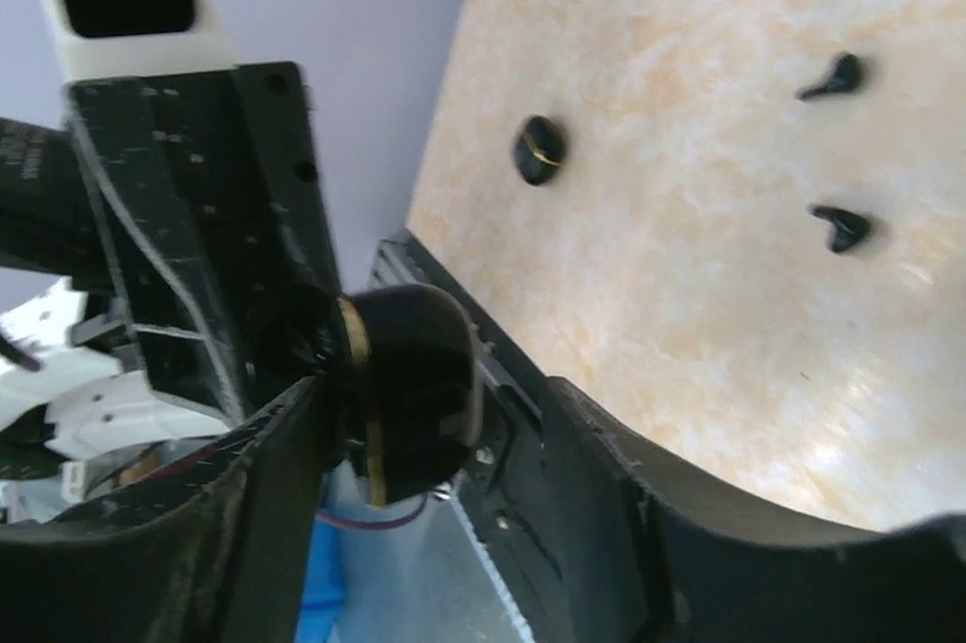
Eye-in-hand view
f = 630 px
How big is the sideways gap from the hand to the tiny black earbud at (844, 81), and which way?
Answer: 17.5 cm to the right, approximately.
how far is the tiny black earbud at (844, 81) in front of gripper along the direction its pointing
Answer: Roughly 16.4 cm.
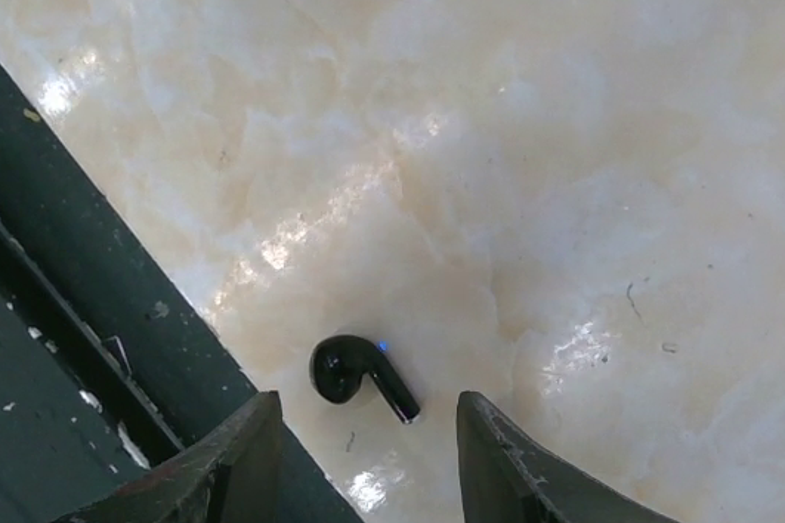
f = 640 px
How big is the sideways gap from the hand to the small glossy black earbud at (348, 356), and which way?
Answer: 0.6 cm to the left, approximately.
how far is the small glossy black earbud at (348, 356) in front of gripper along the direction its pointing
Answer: Roughly 1.7 cm.
